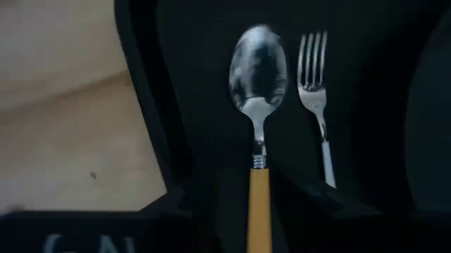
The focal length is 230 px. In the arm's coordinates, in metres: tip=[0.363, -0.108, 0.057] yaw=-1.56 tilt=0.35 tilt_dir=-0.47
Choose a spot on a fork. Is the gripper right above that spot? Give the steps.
Fork: pixel (312, 48)
Going straight down, the gripper lands at: (232, 155)
Gap right in the picture ≈ 0.055 m
Gap up in the picture ≈ 0.070 m
Picture right, in the arm's axes = (cos(yaw), sin(yaw)) = (cos(-1.56), sin(-1.56)) = (0.011, -1.000)
Picture up, in the arm's axes = (-sin(yaw), cos(yaw)) = (1.000, 0.011)
Move = gap right * picture right + gap up * picture up = 0.055 * (0.011, -1.000) + 0.070 * (1.000, 0.011) = (0.071, -0.054) m
New position = tip + move = (0.363, -0.108) + (0.071, -0.054) = (0.434, -0.162) m
Distance to move = sqrt(0.071^2 + (-0.054)^2) = 0.089 m
Lined up (within 0.02 m)? 0.089 >= 0.02, so no
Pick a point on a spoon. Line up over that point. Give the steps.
Spoon: pixel (257, 76)
Going straight down, the gripper lands at: (232, 155)
Gap right in the picture ≈ 0.016 m
Gap up in the picture ≈ 0.051 m
Picture right, in the arm's axes = (cos(yaw), sin(yaw)) = (cos(-1.56), sin(-1.56)) = (0.011, -1.000)
Picture up, in the arm's axes = (-sin(yaw), cos(yaw)) = (1.000, 0.011)
Move = gap right * picture right + gap up * picture up = 0.016 * (0.011, -1.000) + 0.051 * (1.000, 0.011) = (0.051, -0.015) m
New position = tip + move = (0.363, -0.108) + (0.051, -0.015) = (0.414, -0.123) m
Distance to move = sqrt(0.051^2 + (-0.015)^2) = 0.053 m
Lined up to begin with (within 0.02 m)? 0.053 >= 0.02, so no
